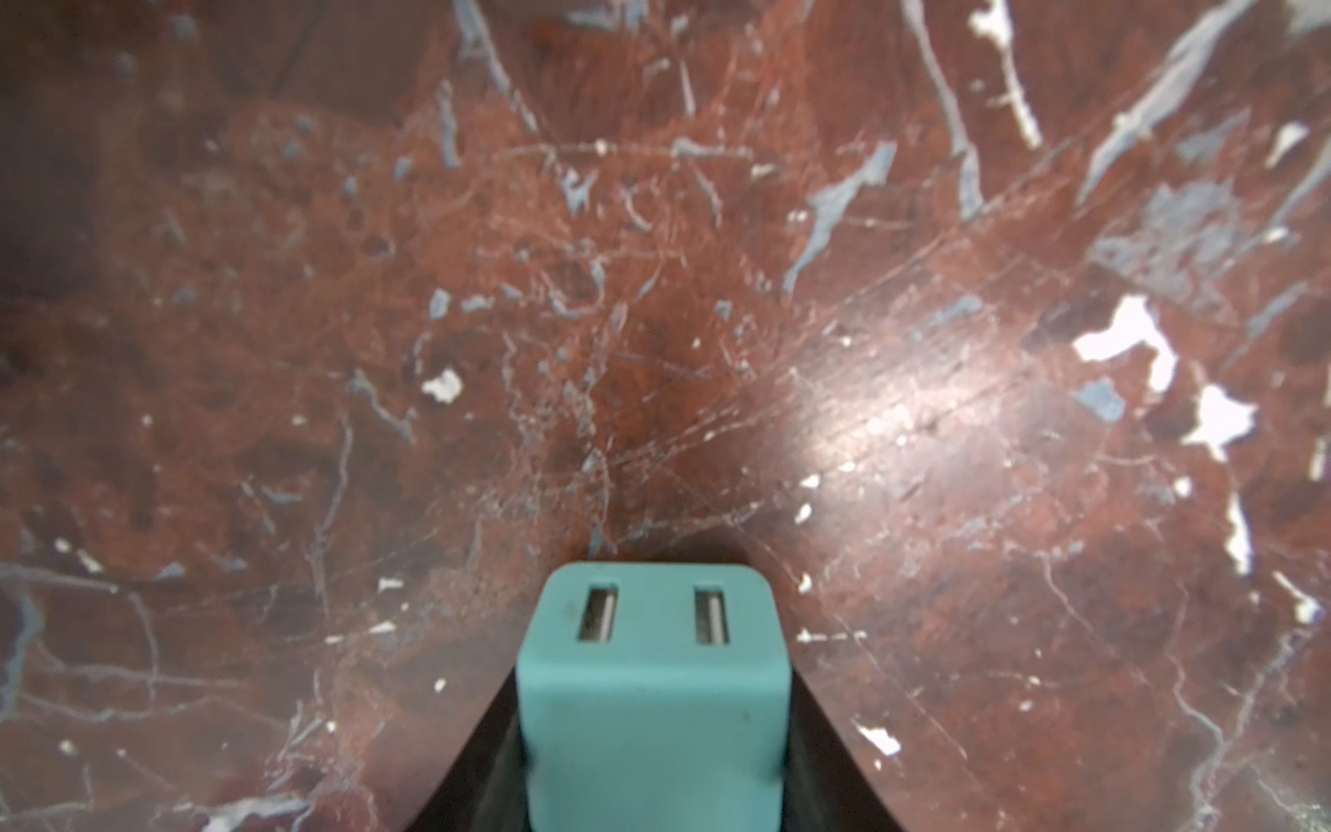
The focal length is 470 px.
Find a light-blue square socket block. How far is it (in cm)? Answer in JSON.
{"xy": [654, 717], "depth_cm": 6.5}
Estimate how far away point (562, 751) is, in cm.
6.7
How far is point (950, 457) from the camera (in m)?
0.080
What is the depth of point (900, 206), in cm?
6.7
